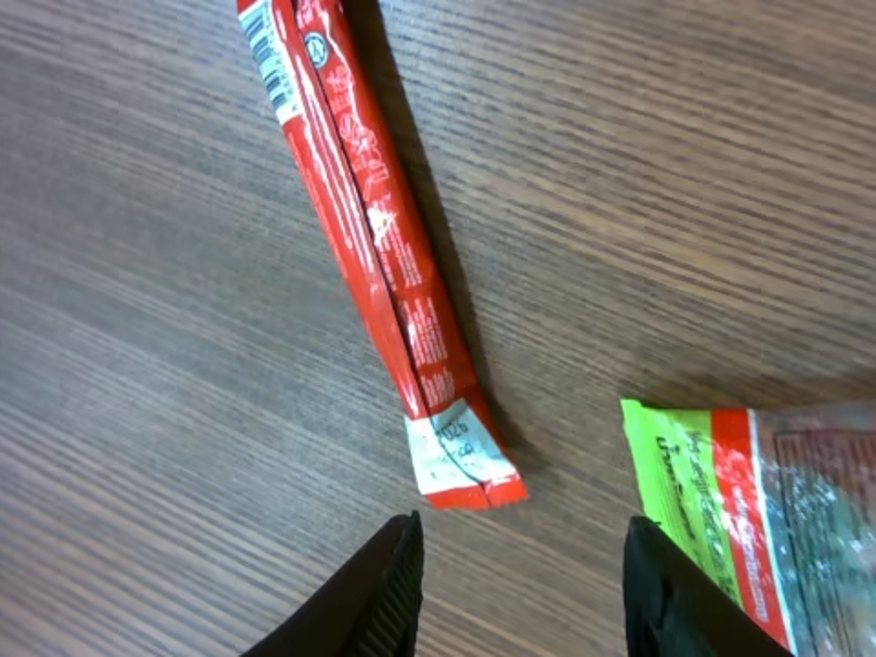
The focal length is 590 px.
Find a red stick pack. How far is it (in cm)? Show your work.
Pixel: (322, 99)
Endpoints: (341, 265), (424, 233)
Apparent size = √((424 - 341)² + (265 - 233)²) = 89 px
Physical size ≈ 2.4 cm
Depth = focal length · physical size / apparent size = 590 · 2.4 / 89 = 15.9 cm
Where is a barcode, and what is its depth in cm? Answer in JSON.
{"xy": [281, 88], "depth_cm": 14.8}
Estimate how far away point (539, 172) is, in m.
0.148
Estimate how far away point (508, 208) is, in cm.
15.2
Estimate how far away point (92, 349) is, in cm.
20.1
